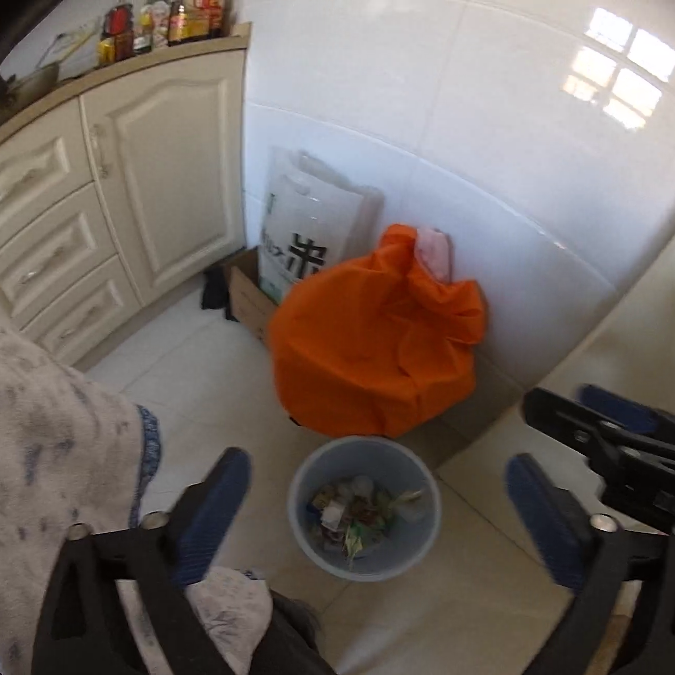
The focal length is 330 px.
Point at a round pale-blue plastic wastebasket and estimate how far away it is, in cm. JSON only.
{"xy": [365, 507], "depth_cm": 67.0}
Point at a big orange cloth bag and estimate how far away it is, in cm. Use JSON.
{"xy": [381, 333], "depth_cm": 54.7}
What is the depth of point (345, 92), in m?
0.435
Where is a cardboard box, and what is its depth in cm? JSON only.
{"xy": [248, 299], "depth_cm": 82.2}
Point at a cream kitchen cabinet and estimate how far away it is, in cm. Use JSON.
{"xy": [168, 187], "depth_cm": 61.6}
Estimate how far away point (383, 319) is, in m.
0.546
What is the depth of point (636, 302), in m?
0.308
